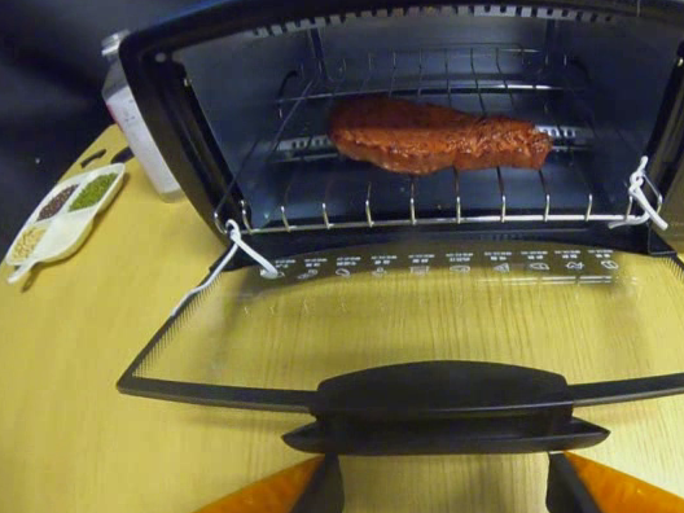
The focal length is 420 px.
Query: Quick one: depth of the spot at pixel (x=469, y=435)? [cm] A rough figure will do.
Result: 13 centimetres.
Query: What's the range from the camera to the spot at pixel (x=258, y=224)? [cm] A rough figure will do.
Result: 27 centimetres.
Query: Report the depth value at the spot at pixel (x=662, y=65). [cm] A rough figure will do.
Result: 14 centimetres.
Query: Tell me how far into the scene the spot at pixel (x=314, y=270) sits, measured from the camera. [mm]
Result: 271 millimetres.
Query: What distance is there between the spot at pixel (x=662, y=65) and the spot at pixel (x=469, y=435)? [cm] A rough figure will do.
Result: 21 centimetres.
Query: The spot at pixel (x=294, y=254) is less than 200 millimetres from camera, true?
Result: No.
